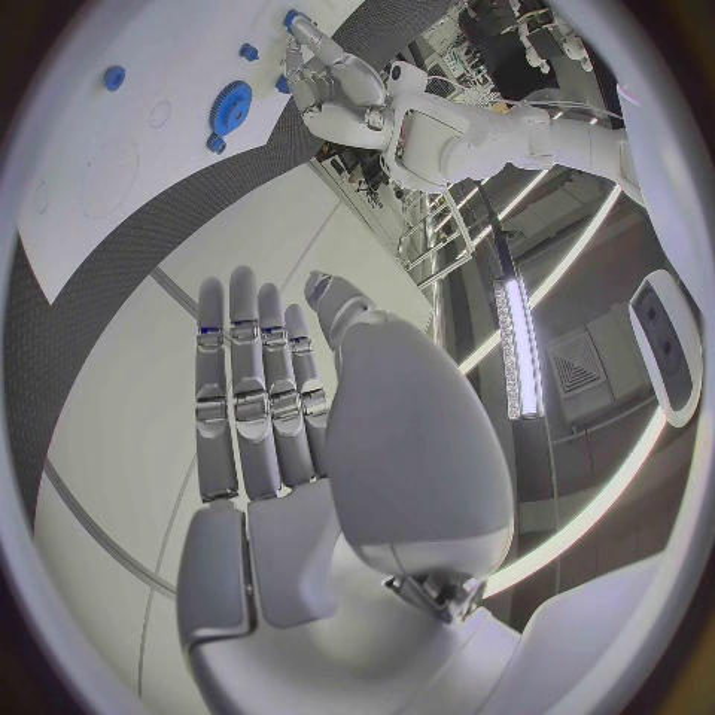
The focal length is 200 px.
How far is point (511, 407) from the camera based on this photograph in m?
0.473

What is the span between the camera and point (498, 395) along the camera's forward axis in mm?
1951

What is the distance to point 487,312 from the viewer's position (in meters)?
2.205

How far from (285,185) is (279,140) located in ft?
2.934

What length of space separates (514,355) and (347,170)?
75.44 inches

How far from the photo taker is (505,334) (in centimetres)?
53.7

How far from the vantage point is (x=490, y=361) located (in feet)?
6.990

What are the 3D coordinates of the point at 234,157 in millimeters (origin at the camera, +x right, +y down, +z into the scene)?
(-205, -284, 252)

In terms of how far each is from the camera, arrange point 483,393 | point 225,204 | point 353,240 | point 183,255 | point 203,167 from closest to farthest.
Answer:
1. point 203,167
2. point 225,204
3. point 183,255
4. point 353,240
5. point 483,393

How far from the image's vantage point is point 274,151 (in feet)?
1.179

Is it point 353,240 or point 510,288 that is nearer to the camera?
point 510,288

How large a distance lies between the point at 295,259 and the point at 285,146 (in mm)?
905

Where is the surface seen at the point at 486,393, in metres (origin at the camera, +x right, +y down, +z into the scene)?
(1.612, 0.341, 2.078)

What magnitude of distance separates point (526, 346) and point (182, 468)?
5.521ft

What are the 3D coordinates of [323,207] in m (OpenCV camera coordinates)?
(-0.185, -0.825, 1.230)

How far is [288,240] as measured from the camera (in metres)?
1.188

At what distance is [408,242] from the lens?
307.8 centimetres

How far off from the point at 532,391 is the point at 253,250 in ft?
4.579

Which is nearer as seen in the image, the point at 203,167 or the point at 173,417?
the point at 203,167

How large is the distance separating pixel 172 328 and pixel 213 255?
374 millimetres

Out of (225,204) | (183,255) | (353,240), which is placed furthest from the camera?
(353,240)

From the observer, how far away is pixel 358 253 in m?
1.350
